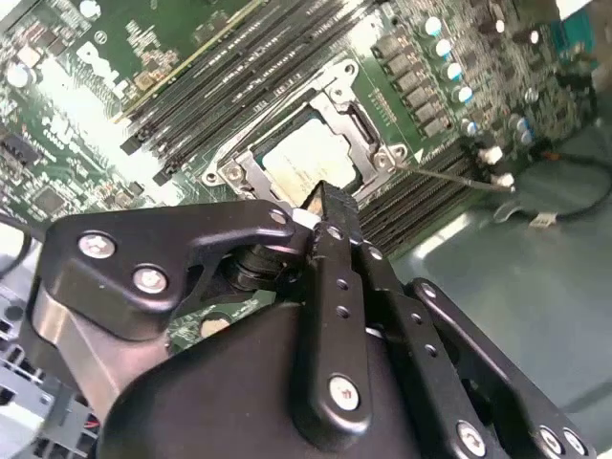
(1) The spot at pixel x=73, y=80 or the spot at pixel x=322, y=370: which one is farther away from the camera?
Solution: the spot at pixel x=73, y=80
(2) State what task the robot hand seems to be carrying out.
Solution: It seems to be working on a computer motherboard, with its fingers reaching toward the processor area.
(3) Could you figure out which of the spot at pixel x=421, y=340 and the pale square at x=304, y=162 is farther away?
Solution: the pale square at x=304, y=162
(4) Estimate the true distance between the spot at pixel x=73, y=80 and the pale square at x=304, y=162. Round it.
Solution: 12 cm
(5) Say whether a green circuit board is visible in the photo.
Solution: Yes, a green circuit board is visible.
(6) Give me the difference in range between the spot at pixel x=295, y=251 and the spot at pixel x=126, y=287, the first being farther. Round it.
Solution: 5 cm
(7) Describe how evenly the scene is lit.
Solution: The lighting is uneven, with bright glare washing out parts of the left side.
